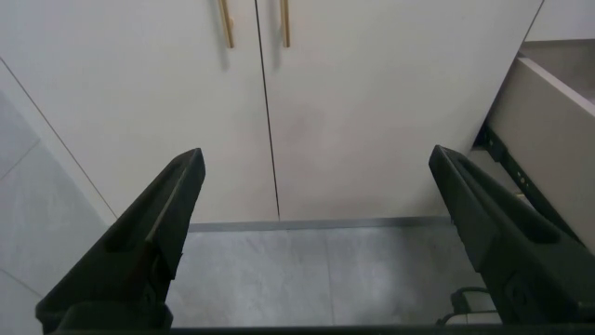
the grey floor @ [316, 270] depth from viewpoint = 741 millimeters.
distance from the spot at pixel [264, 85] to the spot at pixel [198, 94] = 107 millimeters.
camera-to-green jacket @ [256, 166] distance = Not visible.
